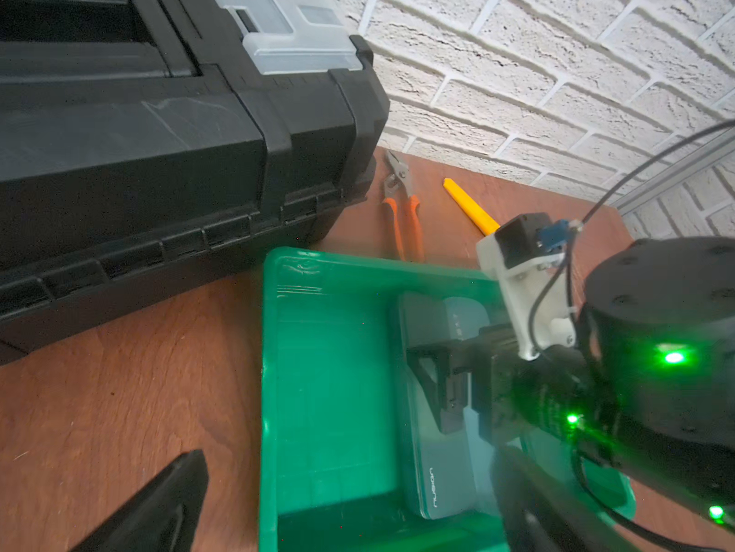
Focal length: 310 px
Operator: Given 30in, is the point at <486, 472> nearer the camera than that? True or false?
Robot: true
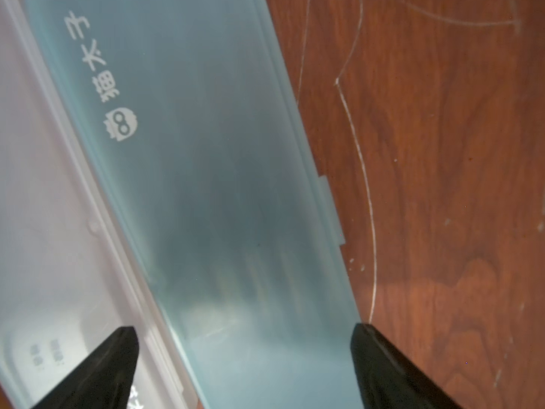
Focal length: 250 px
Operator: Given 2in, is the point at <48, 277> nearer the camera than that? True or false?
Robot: false
